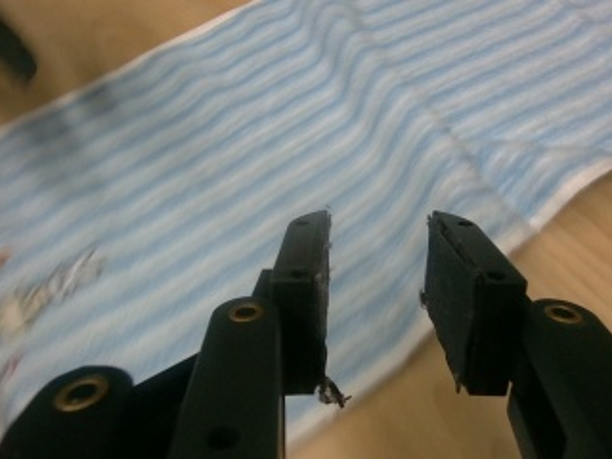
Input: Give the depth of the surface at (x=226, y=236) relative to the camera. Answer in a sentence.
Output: I'd estimate 8.7 in.
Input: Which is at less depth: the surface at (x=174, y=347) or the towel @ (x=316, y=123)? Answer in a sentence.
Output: The surface at (x=174, y=347) is closer to the camera.
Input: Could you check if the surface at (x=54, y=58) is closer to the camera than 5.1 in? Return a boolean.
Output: False
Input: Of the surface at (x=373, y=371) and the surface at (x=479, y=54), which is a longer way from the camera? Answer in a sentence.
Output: The surface at (x=479, y=54) lies farther out.
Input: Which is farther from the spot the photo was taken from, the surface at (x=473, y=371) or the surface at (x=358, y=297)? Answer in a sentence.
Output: The surface at (x=358, y=297) lies farther out.
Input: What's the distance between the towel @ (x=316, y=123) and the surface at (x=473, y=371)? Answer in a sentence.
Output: The distance is about 7.7 in.
